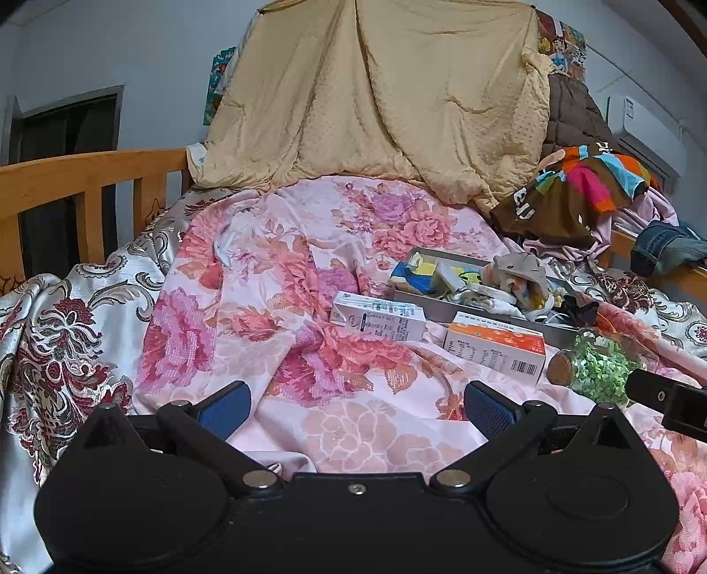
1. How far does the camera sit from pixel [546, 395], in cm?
33.1 cm.
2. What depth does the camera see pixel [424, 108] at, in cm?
108.7 cm.
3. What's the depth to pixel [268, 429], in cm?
21.5 cm.
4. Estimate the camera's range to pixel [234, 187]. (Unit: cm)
80.3 cm.
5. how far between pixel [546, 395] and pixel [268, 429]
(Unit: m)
0.306 m.
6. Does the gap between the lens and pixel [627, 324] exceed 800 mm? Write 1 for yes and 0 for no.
0
